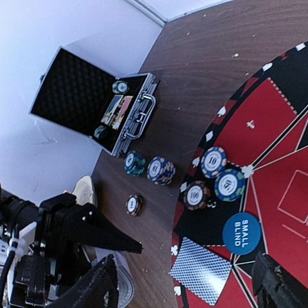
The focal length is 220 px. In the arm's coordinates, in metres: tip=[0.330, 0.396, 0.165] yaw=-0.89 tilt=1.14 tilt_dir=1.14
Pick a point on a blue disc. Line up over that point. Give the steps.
Blue disc: pixel (242, 233)
Going straight down, the gripper lands at: (288, 260)
Gap right in the image ≈ -0.048 m
Gap up in the image ≈ 0.038 m
Image right, in the arm's axes = (cos(yaw), sin(yaw)) = (cos(-0.89), sin(-0.89)) = (0.629, -0.777)
Image up, in the arm's axes = (-sin(yaw), cos(yaw)) = (0.777, 0.629)
Move = gap right × image right + gap up × image up = -0.048 × (0.629, -0.777) + 0.038 × (0.777, 0.629) = (-0.001, 0.061) m
Goal = tip + move = (0.330, 0.396) + (-0.001, 0.061) = (0.329, 0.457) m
Distance to move = √((-0.001)² + 0.061²) = 0.061 m
Already lined up (within 0.02 m)? 0.061 ≥ 0.02, so no
